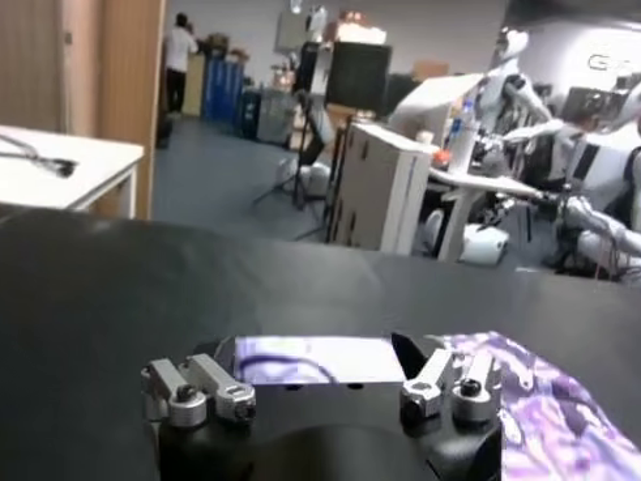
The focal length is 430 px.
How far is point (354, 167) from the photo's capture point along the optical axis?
1877mm

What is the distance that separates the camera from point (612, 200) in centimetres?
195.4

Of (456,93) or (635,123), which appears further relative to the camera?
(456,93)

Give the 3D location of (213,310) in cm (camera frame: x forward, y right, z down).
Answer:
(45.9, -11.7, 7.6)

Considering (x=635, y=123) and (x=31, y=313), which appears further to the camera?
(x=635, y=123)

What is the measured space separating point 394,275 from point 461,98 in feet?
6.708

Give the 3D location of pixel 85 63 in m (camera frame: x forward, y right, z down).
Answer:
(1.830, -1.039, -0.780)

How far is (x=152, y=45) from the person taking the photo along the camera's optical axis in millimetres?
1844

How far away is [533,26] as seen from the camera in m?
5.953

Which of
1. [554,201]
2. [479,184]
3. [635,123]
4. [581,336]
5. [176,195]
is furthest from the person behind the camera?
[176,195]

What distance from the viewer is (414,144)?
147.9 centimetres

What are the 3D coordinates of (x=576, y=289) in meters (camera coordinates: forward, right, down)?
(0.719, 0.418, 0.080)

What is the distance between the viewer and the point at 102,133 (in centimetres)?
215.2

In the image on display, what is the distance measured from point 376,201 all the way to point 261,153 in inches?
166.45

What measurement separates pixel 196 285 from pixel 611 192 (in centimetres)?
202.3

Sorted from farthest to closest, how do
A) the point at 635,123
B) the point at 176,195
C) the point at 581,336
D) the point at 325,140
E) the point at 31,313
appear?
the point at 325,140 → the point at 176,195 → the point at 635,123 → the point at 581,336 → the point at 31,313

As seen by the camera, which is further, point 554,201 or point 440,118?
point 440,118

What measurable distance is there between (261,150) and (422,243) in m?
3.179

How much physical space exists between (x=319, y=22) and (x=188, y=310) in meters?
3.798

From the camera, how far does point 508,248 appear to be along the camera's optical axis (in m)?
3.478

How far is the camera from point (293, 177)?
401.3 centimetres

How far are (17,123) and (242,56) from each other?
5.308 metres

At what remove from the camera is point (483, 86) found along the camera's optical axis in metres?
2.858
